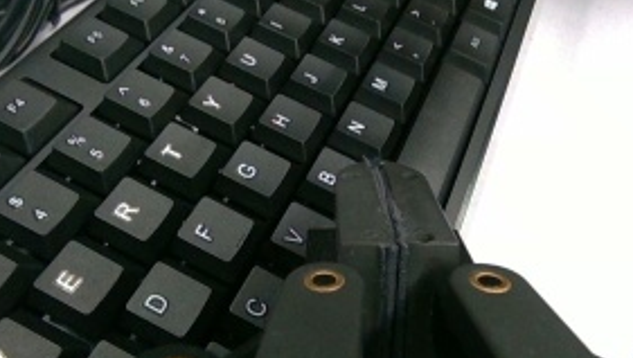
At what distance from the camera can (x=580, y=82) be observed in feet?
0.605

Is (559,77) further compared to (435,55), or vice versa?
(559,77)

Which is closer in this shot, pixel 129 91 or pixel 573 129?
pixel 129 91

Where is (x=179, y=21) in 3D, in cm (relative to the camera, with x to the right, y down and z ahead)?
(-4.2, -4.8, 15.0)

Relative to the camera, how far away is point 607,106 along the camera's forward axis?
0.586ft

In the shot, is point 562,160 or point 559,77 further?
point 559,77

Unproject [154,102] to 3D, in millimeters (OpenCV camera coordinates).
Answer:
(-42, -20, 129)

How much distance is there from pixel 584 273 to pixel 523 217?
23 millimetres

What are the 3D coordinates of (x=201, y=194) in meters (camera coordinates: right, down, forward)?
(-0.028, 0.004, 0.123)

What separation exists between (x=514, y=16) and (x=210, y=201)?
0.136 metres

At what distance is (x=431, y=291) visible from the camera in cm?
7.2

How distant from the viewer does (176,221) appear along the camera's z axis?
0.384ft

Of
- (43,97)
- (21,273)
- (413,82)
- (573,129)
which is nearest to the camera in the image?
(21,273)

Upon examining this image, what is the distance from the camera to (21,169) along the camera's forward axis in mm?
117

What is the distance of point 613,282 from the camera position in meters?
0.139

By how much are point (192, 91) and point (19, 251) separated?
0.058 metres

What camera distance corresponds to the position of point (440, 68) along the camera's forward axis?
154mm

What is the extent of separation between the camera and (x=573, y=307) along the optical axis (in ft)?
0.438

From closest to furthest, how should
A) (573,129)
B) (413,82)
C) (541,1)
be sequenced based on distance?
(413,82) < (573,129) < (541,1)

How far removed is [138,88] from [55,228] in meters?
0.042

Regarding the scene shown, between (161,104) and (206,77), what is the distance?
1.8 cm

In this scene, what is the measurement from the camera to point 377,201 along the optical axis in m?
0.083

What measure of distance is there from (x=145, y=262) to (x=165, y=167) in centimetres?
2.3
